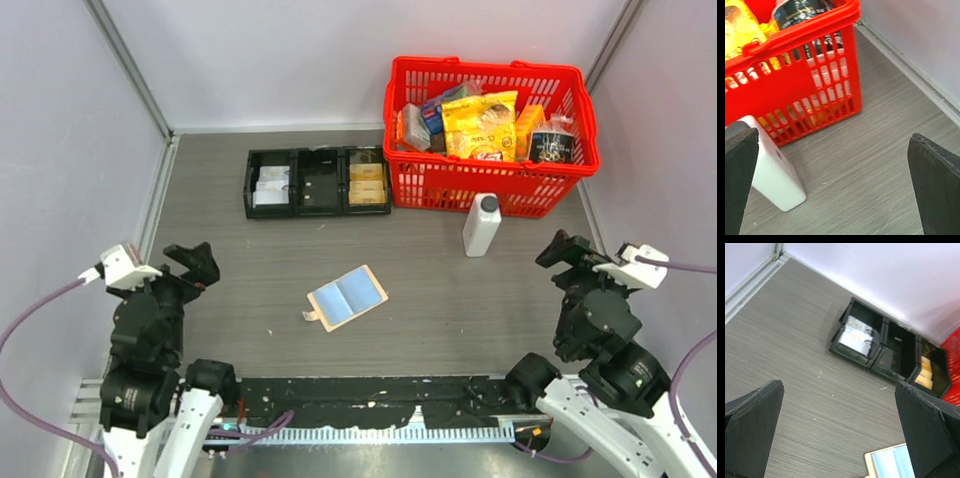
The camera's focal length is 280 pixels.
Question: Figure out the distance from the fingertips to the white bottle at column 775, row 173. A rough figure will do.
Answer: 10 inches

